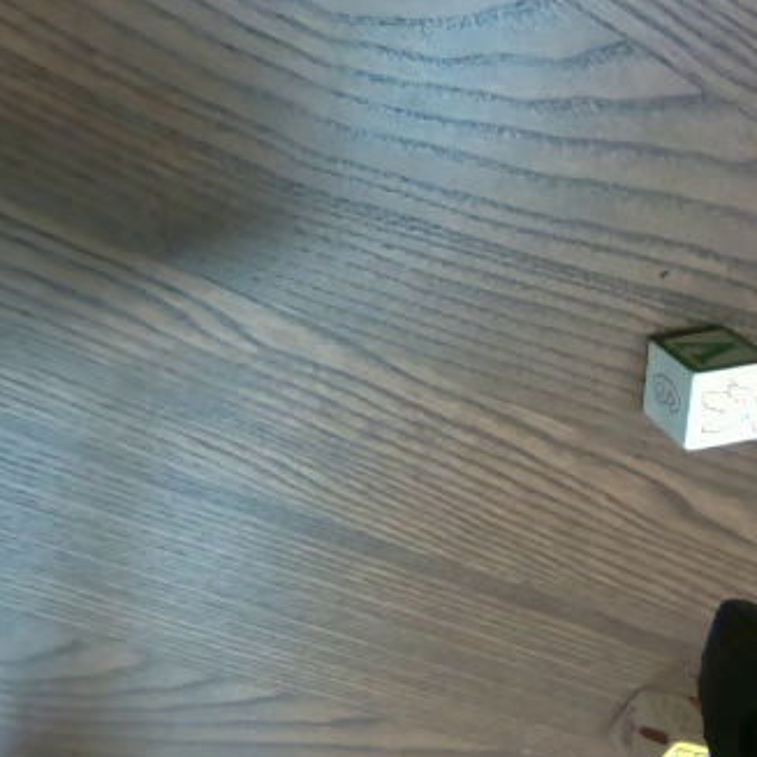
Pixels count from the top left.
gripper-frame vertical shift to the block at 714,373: Down by 1.4 in.
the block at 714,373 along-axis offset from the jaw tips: 5.9 in.
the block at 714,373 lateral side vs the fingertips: Right.
